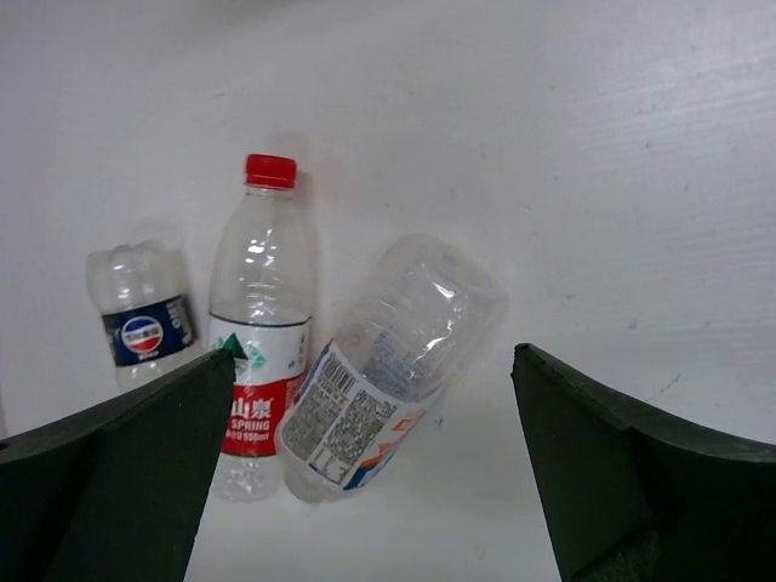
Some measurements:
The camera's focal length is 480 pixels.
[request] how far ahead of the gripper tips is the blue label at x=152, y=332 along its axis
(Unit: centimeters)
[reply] 12.1 cm
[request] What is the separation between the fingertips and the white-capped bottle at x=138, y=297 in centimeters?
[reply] 26.4 cm
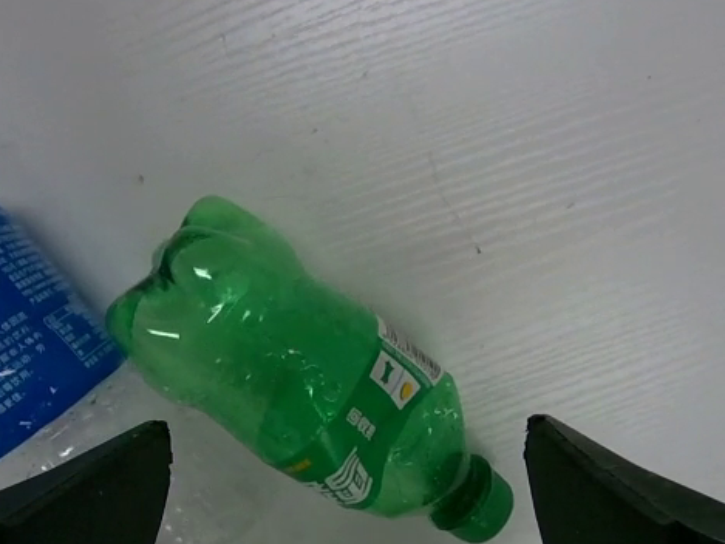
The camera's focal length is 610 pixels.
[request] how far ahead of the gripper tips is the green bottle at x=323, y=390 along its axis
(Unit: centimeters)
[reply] 2.9 cm
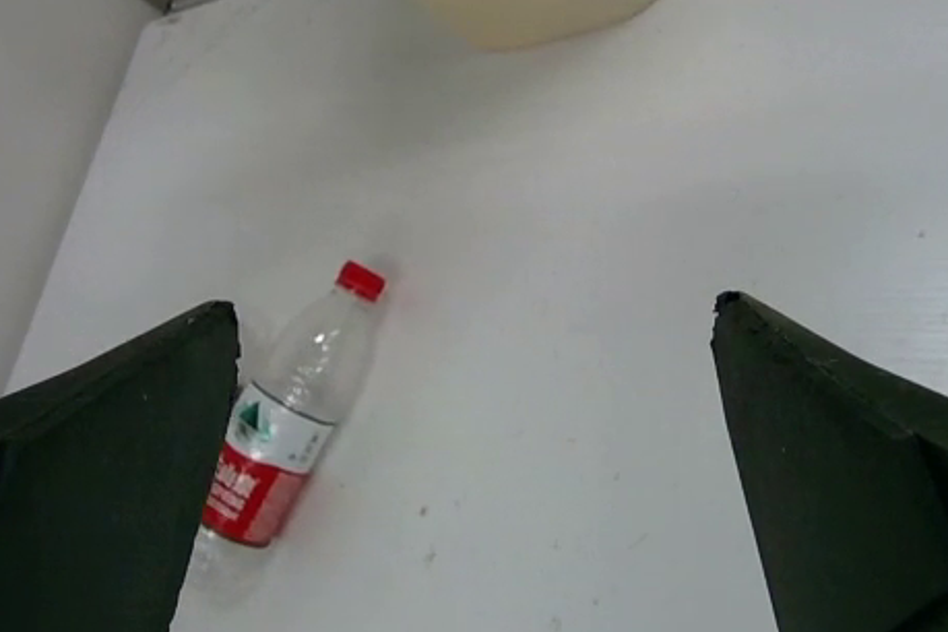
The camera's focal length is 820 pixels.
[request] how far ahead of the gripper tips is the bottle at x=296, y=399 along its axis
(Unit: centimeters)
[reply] 16.1 cm
